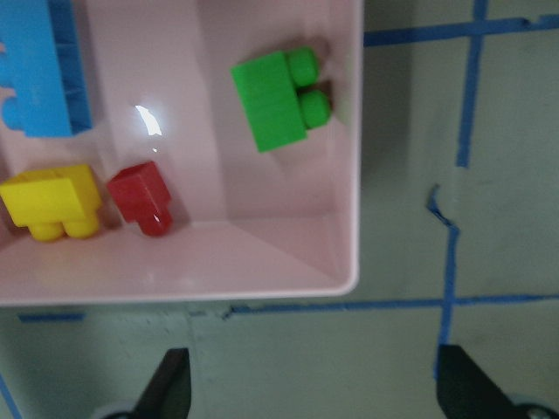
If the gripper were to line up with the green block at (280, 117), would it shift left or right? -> left
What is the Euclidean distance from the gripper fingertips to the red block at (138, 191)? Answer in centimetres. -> roughly 21.5 centimetres
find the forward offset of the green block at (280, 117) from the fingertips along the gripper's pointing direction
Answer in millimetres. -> roughly 134 millimetres
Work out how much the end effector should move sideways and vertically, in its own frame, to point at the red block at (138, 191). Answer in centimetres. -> left 12.6 centimetres and up 5.8 centimetres
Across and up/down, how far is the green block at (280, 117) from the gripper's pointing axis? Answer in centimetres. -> left 1.3 centimetres and up 11.1 centimetres
